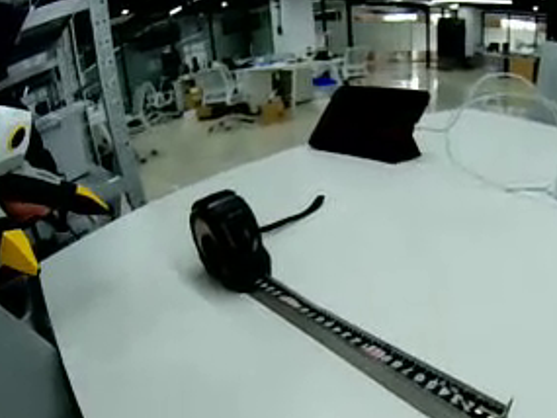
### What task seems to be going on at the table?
A tape measure seems to be being handled, with its blade pulled out across the table.

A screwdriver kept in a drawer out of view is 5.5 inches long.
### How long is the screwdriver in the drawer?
5.5 inches

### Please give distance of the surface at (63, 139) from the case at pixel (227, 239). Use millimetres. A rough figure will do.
roughly 1047 millimeters

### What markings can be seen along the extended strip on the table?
The strip has a row of printed numbers and measuring marks along it.

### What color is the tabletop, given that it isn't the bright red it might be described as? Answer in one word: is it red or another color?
White

